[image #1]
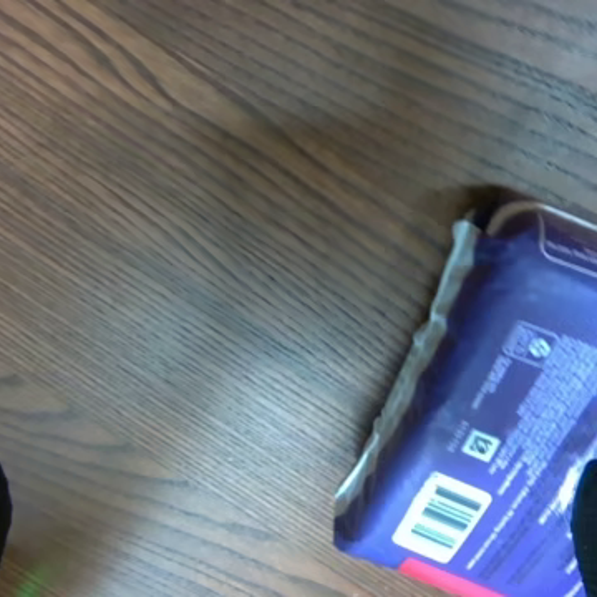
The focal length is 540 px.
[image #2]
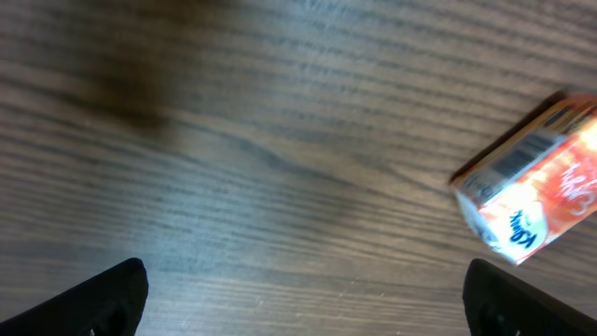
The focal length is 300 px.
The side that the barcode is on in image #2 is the right.
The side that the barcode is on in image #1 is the right.
